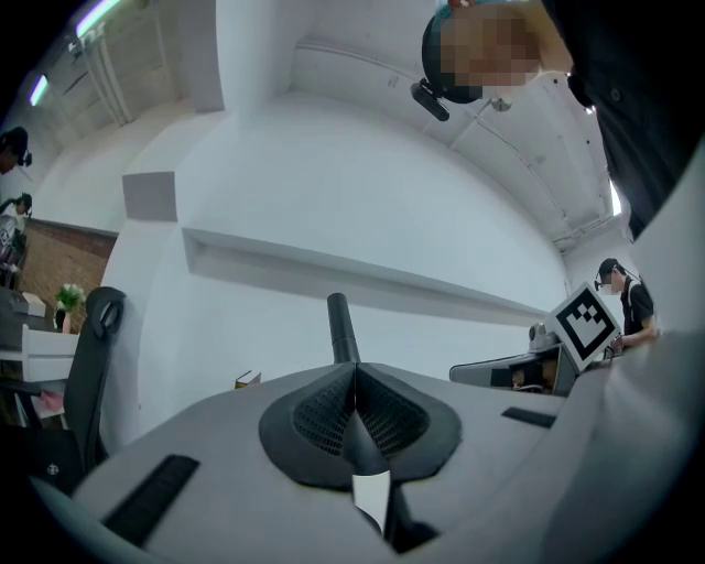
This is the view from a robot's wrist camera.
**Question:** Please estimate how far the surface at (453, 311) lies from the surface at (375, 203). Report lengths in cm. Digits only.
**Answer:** 79

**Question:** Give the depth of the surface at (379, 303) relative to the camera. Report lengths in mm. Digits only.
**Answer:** 810

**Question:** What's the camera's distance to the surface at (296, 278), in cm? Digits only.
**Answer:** 72

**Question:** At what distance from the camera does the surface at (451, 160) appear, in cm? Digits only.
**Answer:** 125

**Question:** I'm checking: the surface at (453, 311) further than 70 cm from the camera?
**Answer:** yep

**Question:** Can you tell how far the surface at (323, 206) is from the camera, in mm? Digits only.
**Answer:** 686

